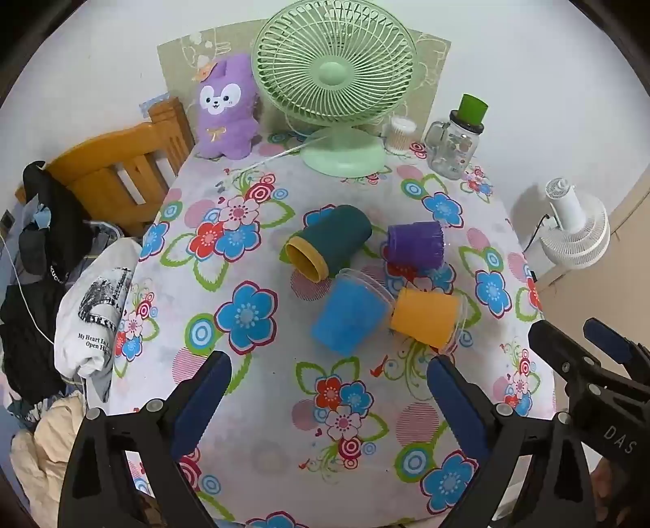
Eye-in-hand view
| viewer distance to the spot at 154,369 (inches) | 10 |
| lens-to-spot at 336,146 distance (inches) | 17 |
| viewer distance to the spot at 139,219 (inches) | 25 |
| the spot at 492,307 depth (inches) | 13 |
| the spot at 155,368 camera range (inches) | 11 |
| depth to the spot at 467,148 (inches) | 15 |
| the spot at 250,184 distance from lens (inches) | 16 |
